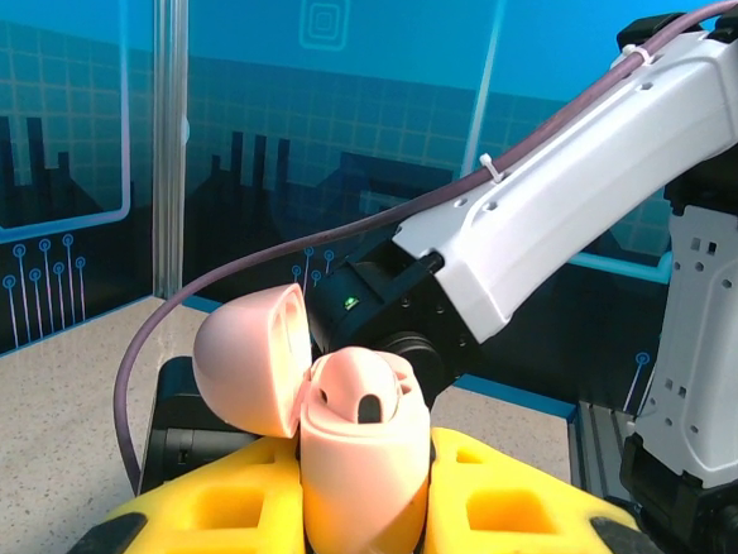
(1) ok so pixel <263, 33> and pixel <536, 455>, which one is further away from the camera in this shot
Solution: pixel <263, 33>
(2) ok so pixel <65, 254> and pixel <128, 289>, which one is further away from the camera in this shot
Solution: pixel <128, 289>
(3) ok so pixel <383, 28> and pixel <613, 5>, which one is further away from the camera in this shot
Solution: pixel <383, 28>
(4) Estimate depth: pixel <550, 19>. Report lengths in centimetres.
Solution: 61.7
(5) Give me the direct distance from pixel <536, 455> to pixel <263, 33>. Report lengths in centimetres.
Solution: 70.1
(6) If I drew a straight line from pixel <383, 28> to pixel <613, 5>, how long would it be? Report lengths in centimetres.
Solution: 28.9
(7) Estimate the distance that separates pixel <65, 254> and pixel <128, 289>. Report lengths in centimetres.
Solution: 14.7
